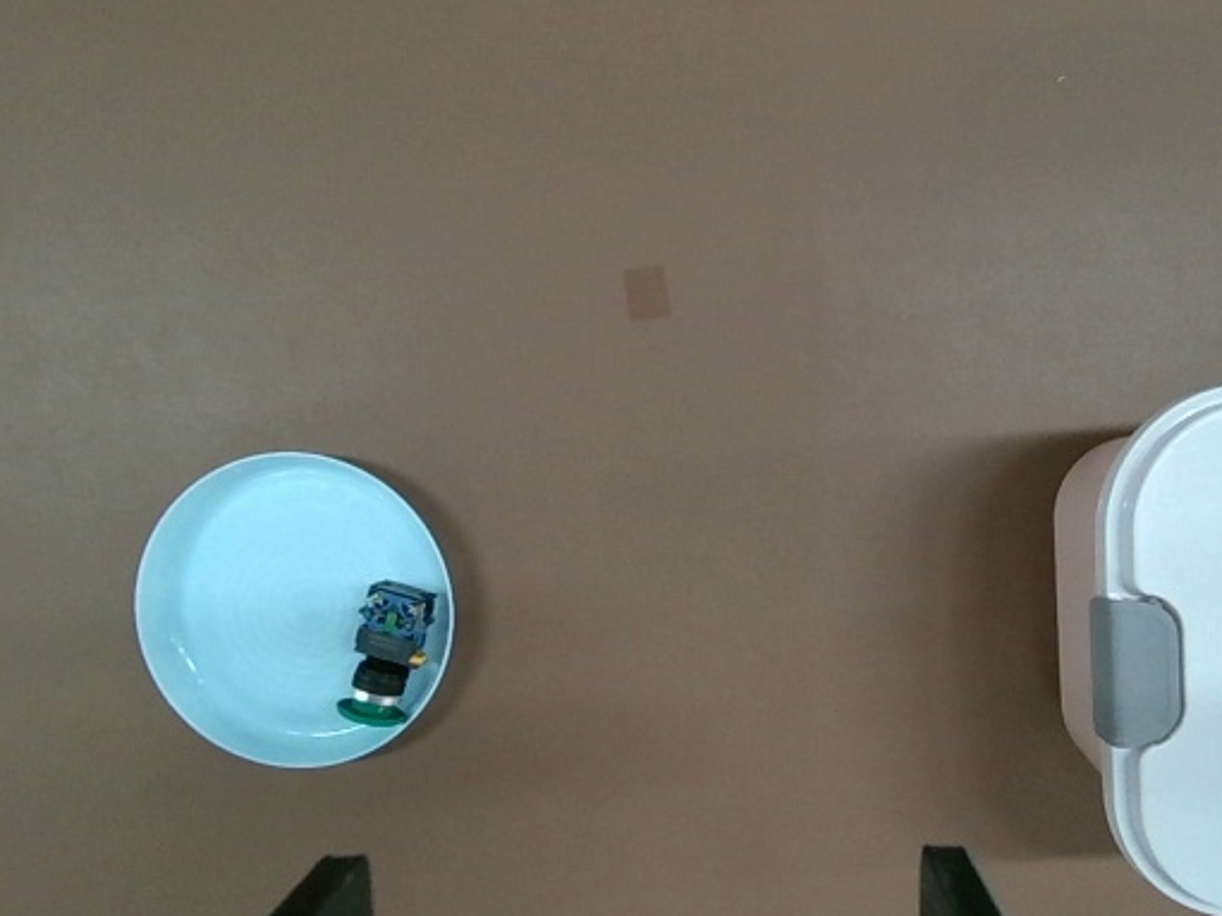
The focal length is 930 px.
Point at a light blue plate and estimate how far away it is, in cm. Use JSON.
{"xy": [264, 556], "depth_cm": 54.6}
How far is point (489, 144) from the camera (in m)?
0.526
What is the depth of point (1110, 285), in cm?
52.9
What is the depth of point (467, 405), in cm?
53.9
